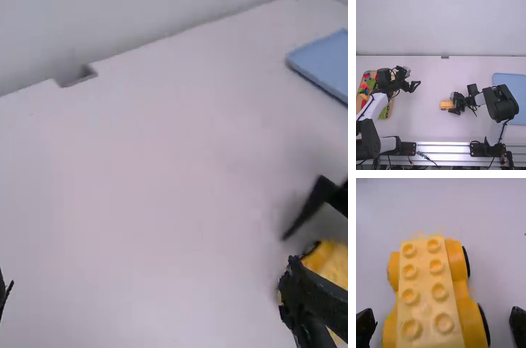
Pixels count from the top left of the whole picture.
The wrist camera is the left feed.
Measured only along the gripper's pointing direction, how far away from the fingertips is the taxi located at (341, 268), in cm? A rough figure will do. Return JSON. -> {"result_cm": 13}
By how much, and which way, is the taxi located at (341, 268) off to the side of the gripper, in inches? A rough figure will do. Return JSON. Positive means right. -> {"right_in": 7}
